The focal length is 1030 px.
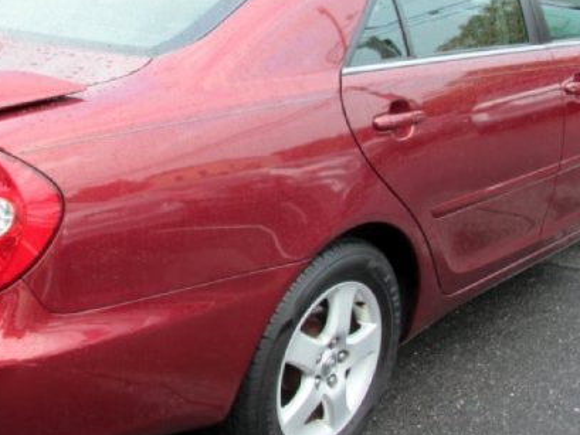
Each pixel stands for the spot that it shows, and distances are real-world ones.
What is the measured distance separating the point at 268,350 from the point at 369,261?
1.47 ft

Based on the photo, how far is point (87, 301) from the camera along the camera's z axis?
2197 millimetres

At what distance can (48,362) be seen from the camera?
213 cm

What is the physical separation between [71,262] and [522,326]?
235 centimetres

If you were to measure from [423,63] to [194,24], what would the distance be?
2.55 ft

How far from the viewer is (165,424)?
2.45 meters

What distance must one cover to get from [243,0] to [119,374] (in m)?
1.05

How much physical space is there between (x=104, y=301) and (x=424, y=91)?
128 centimetres

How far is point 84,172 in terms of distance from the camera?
7.12 ft

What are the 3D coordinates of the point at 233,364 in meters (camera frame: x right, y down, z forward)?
(-0.14, 0.36, 2.55)

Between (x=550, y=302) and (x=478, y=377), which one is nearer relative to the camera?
(x=478, y=377)

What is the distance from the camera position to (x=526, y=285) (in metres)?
4.46

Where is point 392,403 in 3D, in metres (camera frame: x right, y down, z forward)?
(0.33, 0.60, 3.42)

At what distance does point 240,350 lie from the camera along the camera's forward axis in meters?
2.56

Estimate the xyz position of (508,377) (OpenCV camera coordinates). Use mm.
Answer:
(741, 545, 3639)

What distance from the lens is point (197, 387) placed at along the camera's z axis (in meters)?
2.47

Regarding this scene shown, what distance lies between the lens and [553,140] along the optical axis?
3.68 metres

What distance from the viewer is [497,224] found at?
3.48 metres

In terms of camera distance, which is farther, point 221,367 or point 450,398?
point 450,398

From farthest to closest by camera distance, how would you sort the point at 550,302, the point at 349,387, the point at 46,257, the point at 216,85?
the point at 550,302 > the point at 349,387 > the point at 216,85 > the point at 46,257

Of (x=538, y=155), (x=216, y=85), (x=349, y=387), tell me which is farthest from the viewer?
(x=538, y=155)

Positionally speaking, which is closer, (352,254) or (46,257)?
(46,257)

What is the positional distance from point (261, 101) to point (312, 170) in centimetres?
23
